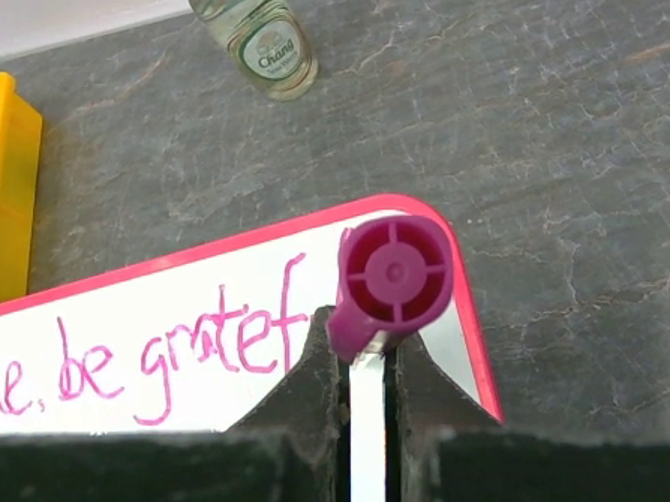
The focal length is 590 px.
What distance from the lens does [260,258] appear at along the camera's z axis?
0.226 meters

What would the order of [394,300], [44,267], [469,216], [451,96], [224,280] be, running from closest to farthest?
1. [394,300]
2. [224,280]
3. [469,216]
4. [451,96]
5. [44,267]

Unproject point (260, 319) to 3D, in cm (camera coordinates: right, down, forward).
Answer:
(-2.8, 2.7, 22.9)

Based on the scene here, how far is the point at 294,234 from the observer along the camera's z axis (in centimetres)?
22.6

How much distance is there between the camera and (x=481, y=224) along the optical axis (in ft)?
1.276

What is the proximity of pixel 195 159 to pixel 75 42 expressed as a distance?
0.336m

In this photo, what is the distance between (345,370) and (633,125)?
0.336 m

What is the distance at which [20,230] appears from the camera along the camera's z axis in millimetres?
587

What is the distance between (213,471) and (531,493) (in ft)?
0.066

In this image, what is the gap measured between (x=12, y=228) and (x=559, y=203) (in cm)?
49.6

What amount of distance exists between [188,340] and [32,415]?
0.323 ft

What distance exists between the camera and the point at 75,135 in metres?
0.658

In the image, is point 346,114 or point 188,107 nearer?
point 346,114

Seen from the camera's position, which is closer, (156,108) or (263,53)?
(263,53)

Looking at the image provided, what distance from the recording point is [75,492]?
33mm

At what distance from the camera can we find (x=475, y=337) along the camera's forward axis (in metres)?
0.199

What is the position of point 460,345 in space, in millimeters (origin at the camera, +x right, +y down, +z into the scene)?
(44, 33, 200)

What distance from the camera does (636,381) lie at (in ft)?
0.997

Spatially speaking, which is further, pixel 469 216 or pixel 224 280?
pixel 469 216

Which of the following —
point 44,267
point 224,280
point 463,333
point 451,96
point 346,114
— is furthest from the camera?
point 44,267

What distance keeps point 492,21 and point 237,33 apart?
20.4cm

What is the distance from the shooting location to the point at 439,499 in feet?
0.134

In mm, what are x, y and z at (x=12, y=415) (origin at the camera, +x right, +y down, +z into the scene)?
(-152, 78, 287)
